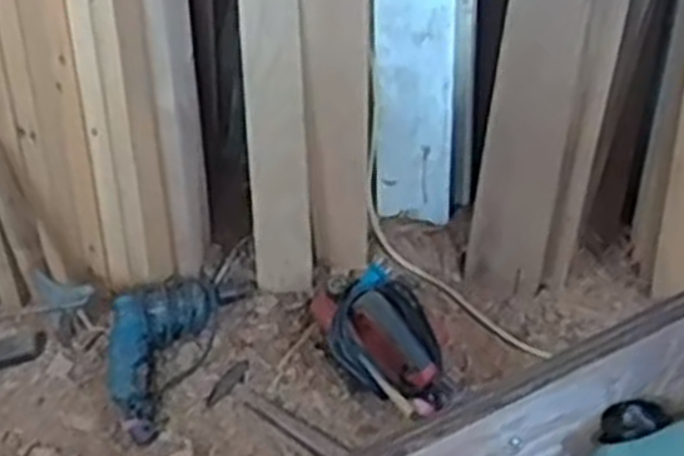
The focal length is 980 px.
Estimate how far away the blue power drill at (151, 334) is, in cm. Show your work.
Edge pixels: (208, 280), (132, 439)
True size ~ 28.1 cm
Apparent size = sqrt((208 - 132)**2 + (439 - 280)**2) = 176 px
Depth = focal length * true size / apparent size = 980 * 28.1 / 176 = 156.5 cm
